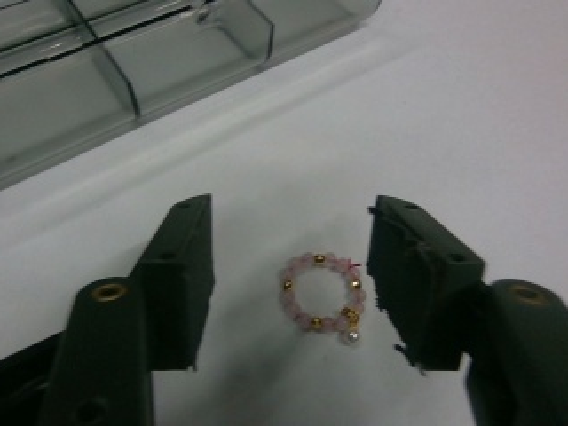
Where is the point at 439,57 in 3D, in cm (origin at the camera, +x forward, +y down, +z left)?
(18.8, -7.4, -7.3)

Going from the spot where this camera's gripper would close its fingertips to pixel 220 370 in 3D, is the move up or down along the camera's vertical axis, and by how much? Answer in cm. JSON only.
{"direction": "down", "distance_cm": 3.9}

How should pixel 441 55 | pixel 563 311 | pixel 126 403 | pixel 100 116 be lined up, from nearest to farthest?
pixel 126 403
pixel 563 311
pixel 100 116
pixel 441 55

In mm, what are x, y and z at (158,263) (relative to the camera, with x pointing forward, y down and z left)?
(71, 9, 23)

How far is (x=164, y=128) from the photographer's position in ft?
0.50

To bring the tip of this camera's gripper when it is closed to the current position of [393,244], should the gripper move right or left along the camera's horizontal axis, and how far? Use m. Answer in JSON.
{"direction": "right", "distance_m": 0.024}

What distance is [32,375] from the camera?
0.06 metres

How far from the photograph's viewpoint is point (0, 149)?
119mm

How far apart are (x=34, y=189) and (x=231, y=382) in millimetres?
98

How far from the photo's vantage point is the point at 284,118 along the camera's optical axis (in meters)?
0.16

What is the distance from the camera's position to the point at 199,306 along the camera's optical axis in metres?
0.08

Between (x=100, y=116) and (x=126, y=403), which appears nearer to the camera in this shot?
(x=126, y=403)

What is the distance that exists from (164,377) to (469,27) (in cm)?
21.1

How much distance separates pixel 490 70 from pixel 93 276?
0.19 metres

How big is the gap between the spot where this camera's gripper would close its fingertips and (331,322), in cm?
3.2

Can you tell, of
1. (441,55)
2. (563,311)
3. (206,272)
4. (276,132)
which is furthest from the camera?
(441,55)

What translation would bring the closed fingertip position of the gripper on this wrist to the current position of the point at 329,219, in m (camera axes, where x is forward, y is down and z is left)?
(0.027, -0.005, -0.014)

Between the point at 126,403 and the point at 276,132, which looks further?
the point at 276,132

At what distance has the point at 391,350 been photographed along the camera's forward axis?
4.81 inches

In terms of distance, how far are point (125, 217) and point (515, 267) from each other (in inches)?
5.46

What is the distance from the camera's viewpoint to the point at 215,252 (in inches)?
5.14

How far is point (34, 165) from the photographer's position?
0.14 meters

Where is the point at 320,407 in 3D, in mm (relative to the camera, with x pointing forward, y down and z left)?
(112, 57, -10)

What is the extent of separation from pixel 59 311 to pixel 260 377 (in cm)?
6.6

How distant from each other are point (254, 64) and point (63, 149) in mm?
82

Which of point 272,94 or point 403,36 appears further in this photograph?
point 403,36

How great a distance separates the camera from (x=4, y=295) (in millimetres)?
116
